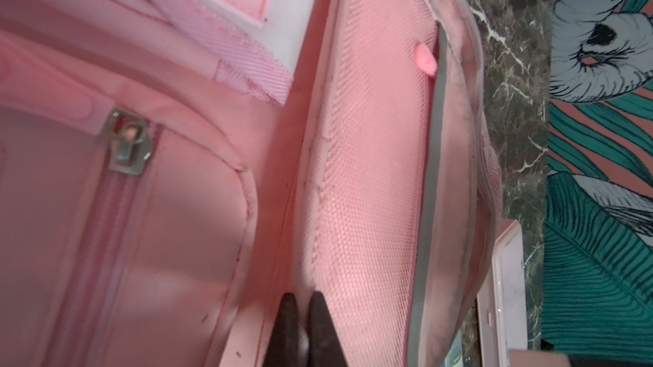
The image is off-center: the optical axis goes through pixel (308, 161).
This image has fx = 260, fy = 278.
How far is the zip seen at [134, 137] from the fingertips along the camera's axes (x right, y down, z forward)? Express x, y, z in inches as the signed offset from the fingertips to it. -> (-1.9, -2.2, -0.6)
